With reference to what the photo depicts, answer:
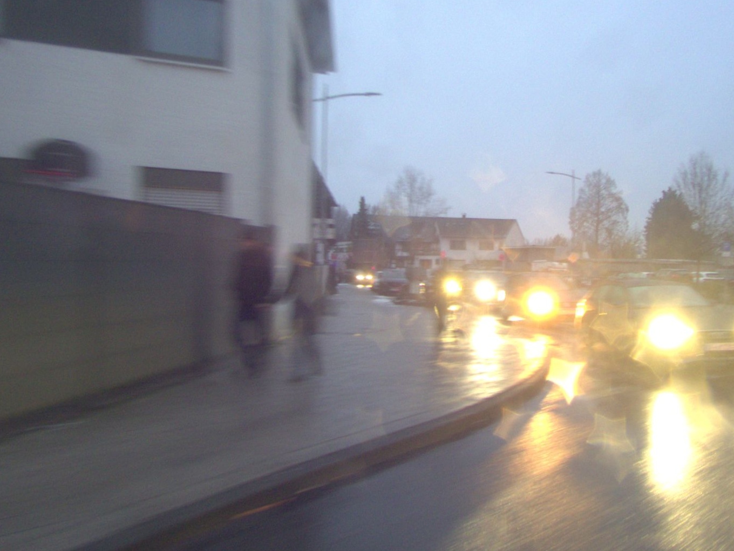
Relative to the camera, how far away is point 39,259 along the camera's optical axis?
4.77 metres

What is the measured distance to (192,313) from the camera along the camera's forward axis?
6.79m

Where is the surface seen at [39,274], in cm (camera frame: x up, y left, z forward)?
(1, 275, 478)

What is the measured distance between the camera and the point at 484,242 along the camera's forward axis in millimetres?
77188

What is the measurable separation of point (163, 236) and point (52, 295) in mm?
1564

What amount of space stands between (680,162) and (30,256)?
114ft

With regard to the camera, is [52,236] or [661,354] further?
[661,354]

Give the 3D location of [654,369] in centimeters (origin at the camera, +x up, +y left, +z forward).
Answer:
(-144, -457, 816)

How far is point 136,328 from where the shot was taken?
230 inches

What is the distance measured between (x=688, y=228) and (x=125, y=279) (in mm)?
34339

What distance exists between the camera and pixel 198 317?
6.93 metres

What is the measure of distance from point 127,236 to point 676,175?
33.5m

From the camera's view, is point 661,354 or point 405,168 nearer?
point 661,354

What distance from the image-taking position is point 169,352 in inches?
252

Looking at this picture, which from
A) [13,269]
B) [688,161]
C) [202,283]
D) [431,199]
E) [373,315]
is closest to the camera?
[13,269]

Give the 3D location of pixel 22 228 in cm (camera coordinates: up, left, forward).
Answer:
(37, 277, 459)

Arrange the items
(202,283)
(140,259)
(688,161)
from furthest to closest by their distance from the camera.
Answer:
1. (688,161)
2. (202,283)
3. (140,259)

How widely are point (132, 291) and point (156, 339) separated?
0.65m

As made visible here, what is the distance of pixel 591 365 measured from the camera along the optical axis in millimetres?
8602

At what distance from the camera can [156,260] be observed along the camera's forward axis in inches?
243

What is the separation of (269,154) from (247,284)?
3.60 metres

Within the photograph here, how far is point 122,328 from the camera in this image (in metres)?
5.66

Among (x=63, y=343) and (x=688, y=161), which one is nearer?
(x=63, y=343)
